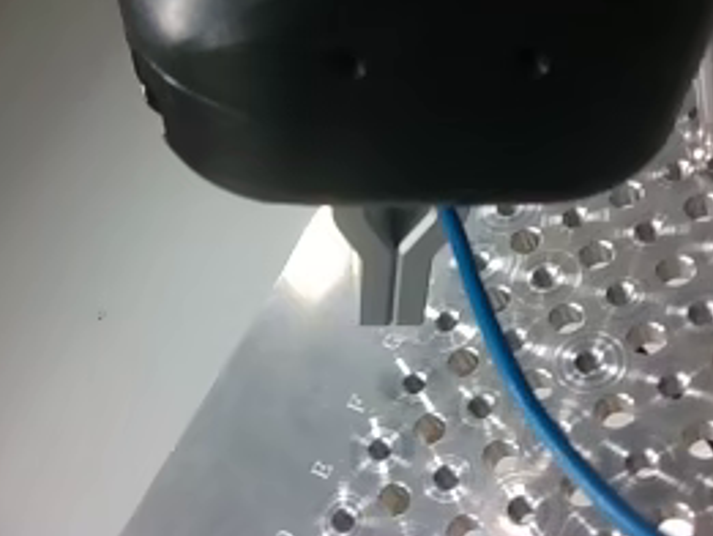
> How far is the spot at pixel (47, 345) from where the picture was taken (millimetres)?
1329 millimetres
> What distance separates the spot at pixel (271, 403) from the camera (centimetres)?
23.8 centimetres
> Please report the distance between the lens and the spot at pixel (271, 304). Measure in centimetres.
26.0 centimetres
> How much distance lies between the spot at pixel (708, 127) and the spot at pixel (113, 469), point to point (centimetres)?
105.2 centimetres
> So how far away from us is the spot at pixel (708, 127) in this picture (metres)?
0.216 metres
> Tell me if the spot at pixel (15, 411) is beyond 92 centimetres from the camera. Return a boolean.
true
